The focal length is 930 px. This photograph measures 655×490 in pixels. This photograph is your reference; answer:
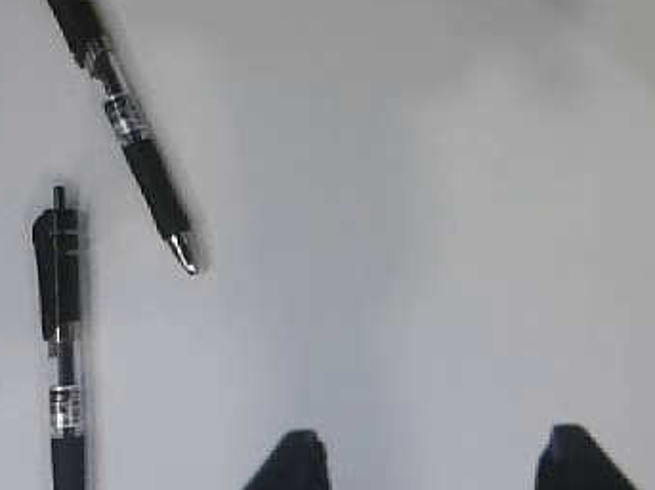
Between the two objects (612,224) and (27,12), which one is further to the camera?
(27,12)

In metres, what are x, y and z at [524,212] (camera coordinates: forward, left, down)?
(0.355, -0.075, -0.013)

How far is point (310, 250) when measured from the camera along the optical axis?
36.3 cm

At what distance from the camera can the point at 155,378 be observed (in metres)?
0.366

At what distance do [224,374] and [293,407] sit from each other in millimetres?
29

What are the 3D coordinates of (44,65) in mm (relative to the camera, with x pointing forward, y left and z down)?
(378, 107, -69)

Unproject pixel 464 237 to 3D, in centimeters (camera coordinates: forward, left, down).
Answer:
(35.6, -5.3, -0.3)

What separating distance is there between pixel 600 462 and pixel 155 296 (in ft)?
0.931

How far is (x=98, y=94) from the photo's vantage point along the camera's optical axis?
37.5 cm

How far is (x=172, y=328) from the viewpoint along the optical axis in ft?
1.202

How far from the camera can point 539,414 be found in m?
0.349

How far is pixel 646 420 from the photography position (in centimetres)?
34.4

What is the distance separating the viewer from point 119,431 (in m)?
0.366

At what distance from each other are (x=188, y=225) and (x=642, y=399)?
0.604ft

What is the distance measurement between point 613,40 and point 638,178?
0.054 metres

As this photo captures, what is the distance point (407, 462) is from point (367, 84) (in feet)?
0.478

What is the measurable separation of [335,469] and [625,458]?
0.110m

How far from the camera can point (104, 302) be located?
0.370 meters

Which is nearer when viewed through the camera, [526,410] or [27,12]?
[526,410]

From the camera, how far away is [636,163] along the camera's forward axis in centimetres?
35.1
